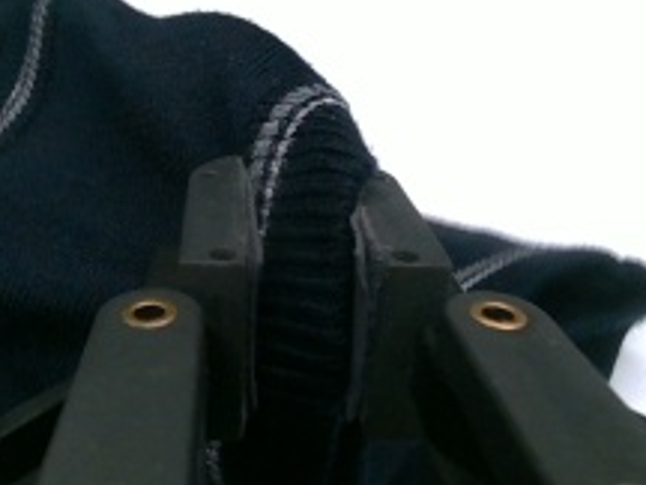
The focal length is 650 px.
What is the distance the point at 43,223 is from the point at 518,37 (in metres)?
0.277

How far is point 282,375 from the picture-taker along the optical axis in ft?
0.300

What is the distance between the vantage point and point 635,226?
252mm

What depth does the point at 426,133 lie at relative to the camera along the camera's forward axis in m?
0.278

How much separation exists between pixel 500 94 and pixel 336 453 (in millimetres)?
246

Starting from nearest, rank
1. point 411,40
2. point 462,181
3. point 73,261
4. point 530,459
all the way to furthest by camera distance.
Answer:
1. point 530,459
2. point 73,261
3. point 462,181
4. point 411,40

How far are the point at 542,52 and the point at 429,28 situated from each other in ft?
0.187

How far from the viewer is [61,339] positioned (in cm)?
13.3

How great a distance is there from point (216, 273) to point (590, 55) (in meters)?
0.312

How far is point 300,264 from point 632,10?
0.359m

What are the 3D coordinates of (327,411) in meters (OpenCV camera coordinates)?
(0.000, 0.023, 0.092)

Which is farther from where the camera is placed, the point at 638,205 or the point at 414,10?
the point at 414,10

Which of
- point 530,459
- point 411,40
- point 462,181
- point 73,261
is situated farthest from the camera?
point 411,40

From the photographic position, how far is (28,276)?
13.3cm

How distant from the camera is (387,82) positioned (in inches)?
11.96

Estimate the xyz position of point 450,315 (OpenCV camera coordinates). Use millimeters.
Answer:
(14, 8, 75)

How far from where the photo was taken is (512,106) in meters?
0.299

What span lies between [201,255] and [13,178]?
4.13 inches

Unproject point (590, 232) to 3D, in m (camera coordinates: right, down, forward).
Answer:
(0.094, -0.004, 0.247)

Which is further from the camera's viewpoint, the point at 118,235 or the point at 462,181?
the point at 462,181

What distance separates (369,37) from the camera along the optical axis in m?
0.333

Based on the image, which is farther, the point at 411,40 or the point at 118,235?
the point at 411,40

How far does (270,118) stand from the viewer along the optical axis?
106 millimetres
